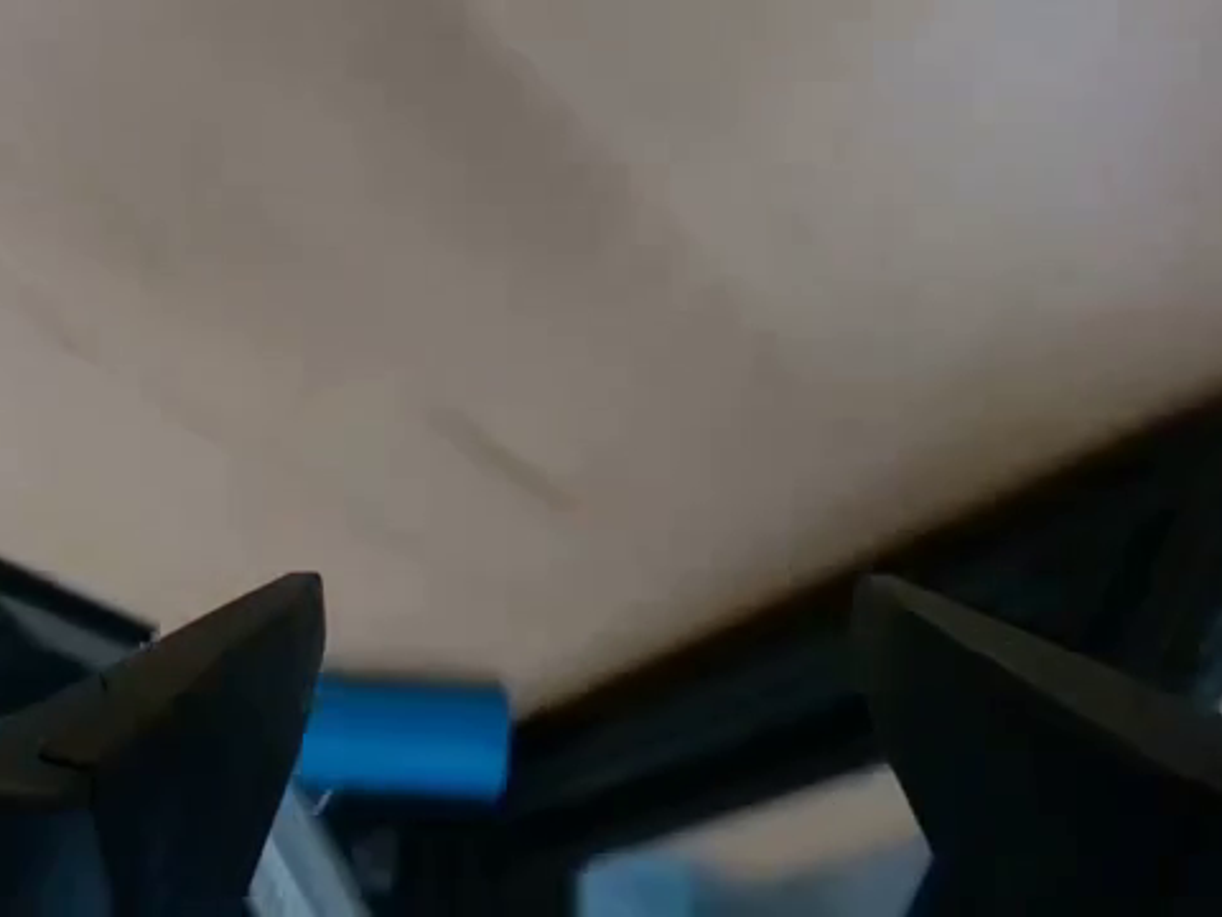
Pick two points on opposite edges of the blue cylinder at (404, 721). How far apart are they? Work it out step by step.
Actual size ≈ 3.4 cm
Edge pixels: (401, 792), (407, 682)
Size in the image = √((407 − 401)² + (792 − 682)²) = 110 px
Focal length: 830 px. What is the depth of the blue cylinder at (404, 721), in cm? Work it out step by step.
Distance from the camera = focal length × actual size / size in the image = 830 × 3.4 / 110 = 25.7 cm
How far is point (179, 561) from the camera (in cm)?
22.8
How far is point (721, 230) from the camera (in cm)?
14.7
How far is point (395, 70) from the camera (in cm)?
13.1
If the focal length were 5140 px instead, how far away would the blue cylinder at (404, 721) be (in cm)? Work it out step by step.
Distance from the camera = focal length × actual size / size in the image = 5140 × 3.4 / 110 = 158.9 cm
